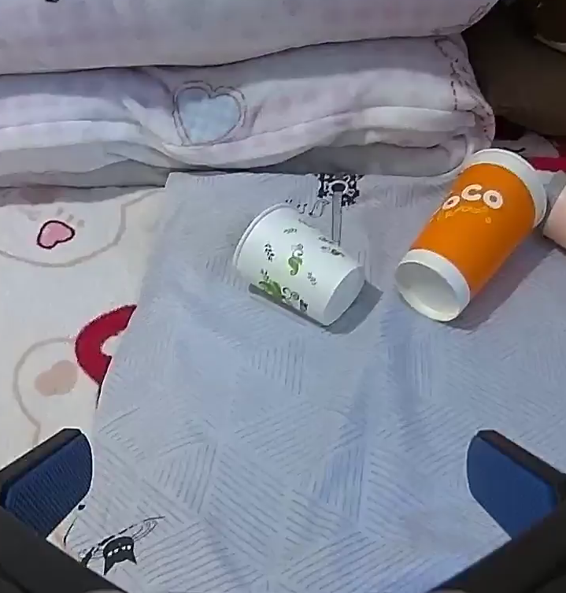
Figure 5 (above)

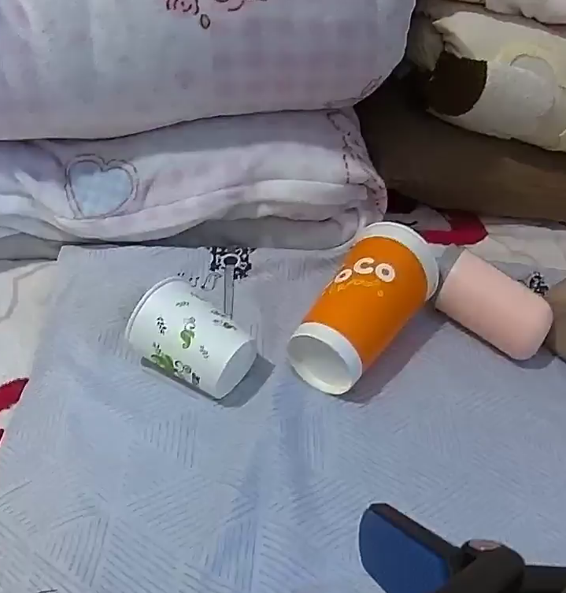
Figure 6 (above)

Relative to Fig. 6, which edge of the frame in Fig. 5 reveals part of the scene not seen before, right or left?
Left
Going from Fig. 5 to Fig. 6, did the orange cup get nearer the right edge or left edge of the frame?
Left edge
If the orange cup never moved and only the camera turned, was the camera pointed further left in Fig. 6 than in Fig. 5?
No
